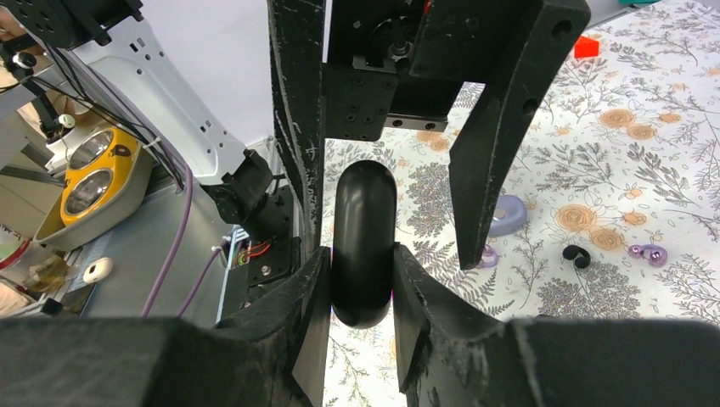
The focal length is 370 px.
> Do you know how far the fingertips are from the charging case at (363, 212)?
About 2.1 centimetres straight-line.
